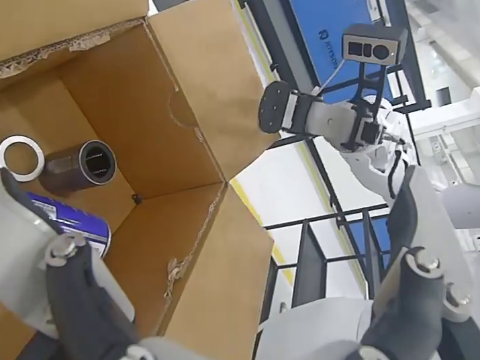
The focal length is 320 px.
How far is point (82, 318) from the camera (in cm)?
6.8
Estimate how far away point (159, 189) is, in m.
0.473
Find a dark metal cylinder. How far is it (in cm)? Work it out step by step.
Position in the image: (84, 166)
Opposite edges: (70, 147), (83, 188)
Apparent span = sqrt((83 - 70)^2 + (188 - 147)^2) = 43 px
Actual span ≈ 4.6 cm
Depth = focal length * actual span / apparent span = 320 * 4.6 / 43 = 34.2 cm
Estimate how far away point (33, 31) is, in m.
0.206
